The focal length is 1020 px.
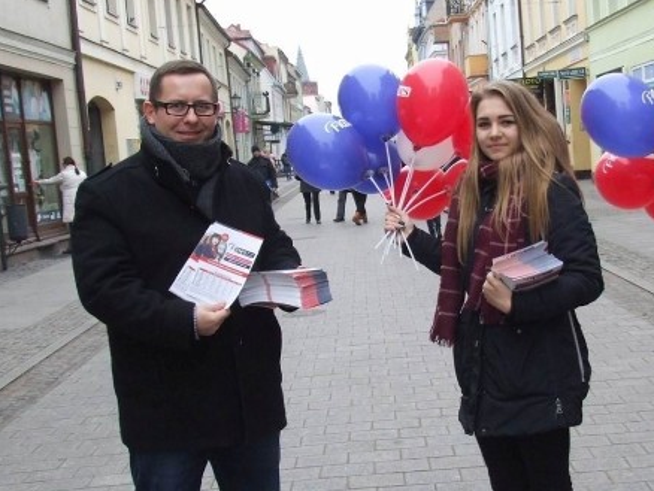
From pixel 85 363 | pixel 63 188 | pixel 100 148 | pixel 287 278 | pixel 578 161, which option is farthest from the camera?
pixel 578 161

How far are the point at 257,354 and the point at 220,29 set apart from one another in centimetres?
4406

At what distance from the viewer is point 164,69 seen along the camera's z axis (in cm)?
313

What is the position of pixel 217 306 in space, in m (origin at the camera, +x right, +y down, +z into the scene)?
(-0.31, 0.18, 2.92)

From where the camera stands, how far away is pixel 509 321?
3039mm

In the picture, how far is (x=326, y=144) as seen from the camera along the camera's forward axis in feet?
12.8

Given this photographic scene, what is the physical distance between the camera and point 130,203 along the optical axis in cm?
303

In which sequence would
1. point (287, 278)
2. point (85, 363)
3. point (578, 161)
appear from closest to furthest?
1. point (287, 278)
2. point (85, 363)
3. point (578, 161)

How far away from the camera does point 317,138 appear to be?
3905 mm

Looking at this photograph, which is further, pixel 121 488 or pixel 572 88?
pixel 572 88

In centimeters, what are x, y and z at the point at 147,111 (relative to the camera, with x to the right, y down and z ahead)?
(-54, -40, 314)

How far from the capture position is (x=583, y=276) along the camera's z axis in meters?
2.97

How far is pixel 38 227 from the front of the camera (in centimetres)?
1856

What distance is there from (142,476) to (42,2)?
17.6 metres

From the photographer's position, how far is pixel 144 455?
3.09 m

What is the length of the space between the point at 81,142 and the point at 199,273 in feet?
62.3

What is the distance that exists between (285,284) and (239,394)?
373mm

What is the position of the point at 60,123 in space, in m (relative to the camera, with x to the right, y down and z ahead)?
(-5.18, -2.37, 20.46)

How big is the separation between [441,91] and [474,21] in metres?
50.8

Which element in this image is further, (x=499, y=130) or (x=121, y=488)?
(x=121, y=488)

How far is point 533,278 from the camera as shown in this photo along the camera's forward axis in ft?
9.55

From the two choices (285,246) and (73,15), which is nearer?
(285,246)

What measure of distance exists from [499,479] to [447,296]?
0.62 meters
